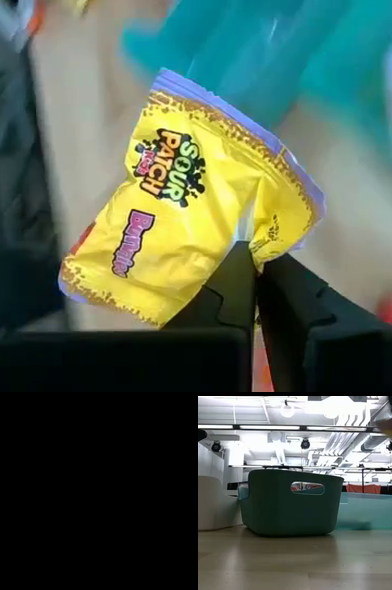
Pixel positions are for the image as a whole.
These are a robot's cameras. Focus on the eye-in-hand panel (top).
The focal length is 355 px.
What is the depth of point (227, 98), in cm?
31.5
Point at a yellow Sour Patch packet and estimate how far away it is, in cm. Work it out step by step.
Location: (186, 207)
Opposite edges: (149, 323), (251, 120)
Size in pixels = sqrt((251 - 149)**2 + (323 - 120)**2) = 227 px
True size ~ 6.9 cm
Distance = focal length * true size / size in pixels = 355 * 6.9 / 227 = 10.8 cm
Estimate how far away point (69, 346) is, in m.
0.035
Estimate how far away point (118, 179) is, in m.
0.370
